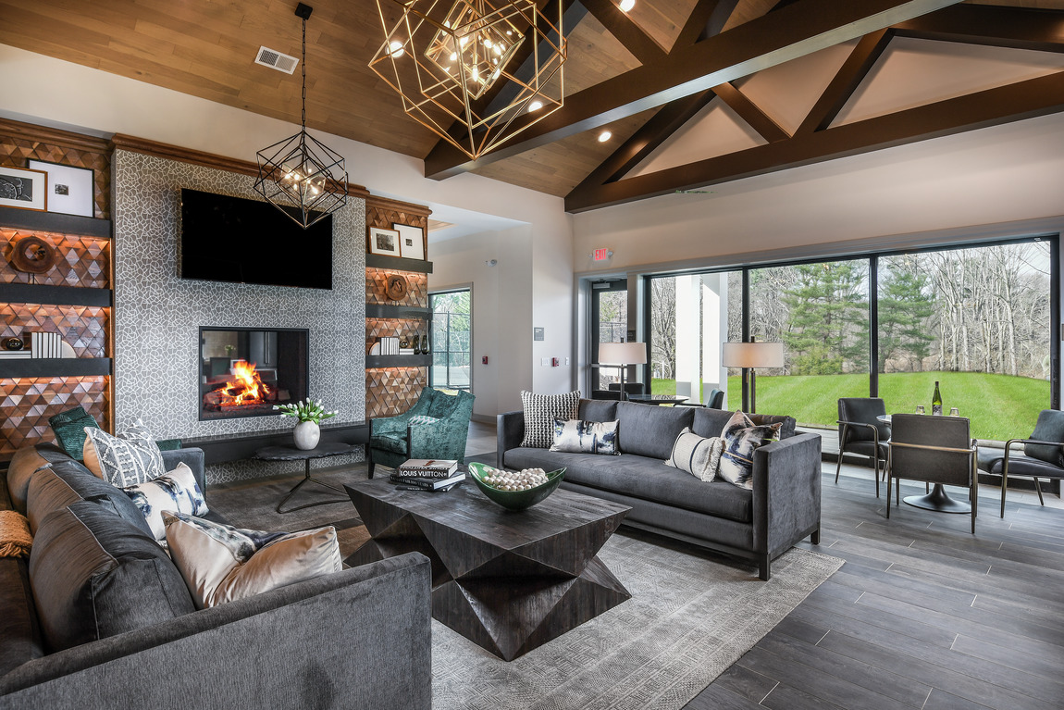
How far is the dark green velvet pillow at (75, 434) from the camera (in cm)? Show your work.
Edge pixels: (49, 419), (83, 447)
True size ≈ 24.6 cm
Size in pixels = sqrt((83 - 49)^2 + (447 - 419)^2) = 44 px
Focal length ≈ 560 px
Depth = focal length * true size / size in pixels = 560 * 24.6 / 44 = 313.1 cm
